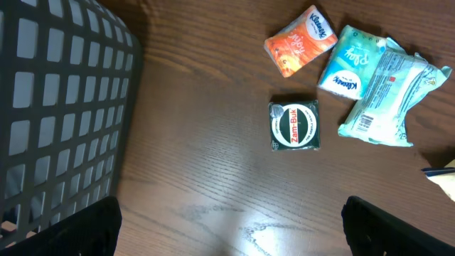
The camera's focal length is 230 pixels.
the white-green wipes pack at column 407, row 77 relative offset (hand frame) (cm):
right: 19.6, then up: 1.1, then forward: 18.1
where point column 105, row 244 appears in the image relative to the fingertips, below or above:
below
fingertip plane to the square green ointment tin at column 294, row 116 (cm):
19.9
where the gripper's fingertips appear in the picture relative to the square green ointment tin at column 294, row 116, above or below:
below
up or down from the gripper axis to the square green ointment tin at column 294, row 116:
down
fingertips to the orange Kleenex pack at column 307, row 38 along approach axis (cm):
21.6
